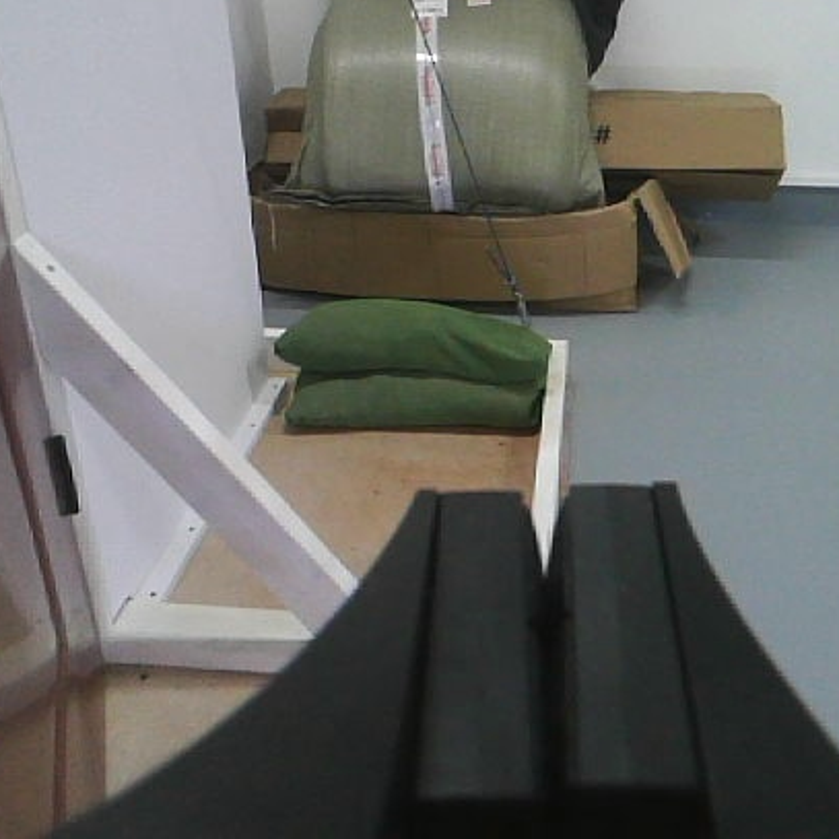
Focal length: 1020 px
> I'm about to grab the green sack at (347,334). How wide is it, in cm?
12.5 centimetres
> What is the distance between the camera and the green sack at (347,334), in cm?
174.7 centimetres
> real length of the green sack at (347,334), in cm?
45.5 centimetres
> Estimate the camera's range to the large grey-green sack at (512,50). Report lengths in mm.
2069 millimetres
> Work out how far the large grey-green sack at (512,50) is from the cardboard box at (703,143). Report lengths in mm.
527 millimetres
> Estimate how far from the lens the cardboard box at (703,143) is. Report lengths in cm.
233.2 centimetres
